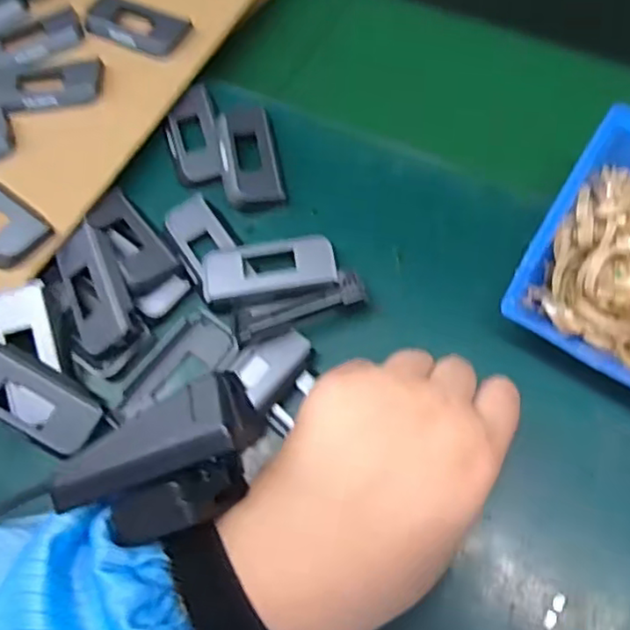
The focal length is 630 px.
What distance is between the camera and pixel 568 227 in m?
0.331

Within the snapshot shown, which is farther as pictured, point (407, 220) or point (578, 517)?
point (407, 220)

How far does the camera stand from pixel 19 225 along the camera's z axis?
0.381 m

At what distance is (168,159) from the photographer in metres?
0.413

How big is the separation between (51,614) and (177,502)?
0.053 m

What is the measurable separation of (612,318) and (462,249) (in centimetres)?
9.5

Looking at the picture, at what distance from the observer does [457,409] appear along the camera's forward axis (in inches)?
9.83

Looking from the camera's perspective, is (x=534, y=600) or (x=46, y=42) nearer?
(x=534, y=600)

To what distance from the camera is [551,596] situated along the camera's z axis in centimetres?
29.9

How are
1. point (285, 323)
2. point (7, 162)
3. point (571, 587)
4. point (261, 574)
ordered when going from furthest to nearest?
point (7, 162) → point (285, 323) → point (571, 587) → point (261, 574)

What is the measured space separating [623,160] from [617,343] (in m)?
0.111

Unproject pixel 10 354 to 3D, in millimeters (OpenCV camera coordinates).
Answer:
(-157, 18, 359)

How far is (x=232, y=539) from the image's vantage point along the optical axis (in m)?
0.233

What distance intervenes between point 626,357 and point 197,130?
29.6 centimetres

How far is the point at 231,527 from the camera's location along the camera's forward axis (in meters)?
0.235

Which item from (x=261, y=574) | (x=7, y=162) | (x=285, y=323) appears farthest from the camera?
(x=7, y=162)

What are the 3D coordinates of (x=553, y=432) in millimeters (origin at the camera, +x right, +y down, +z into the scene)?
(124, 60, 317)

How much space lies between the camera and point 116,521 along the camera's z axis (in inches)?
9.38

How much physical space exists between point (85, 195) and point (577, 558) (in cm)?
33.8

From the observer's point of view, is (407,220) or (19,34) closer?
(407,220)

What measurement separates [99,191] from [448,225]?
0.213 m

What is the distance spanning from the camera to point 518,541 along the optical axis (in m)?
0.309

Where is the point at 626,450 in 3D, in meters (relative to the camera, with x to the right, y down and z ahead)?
(0.161, 0.069, 0.312)
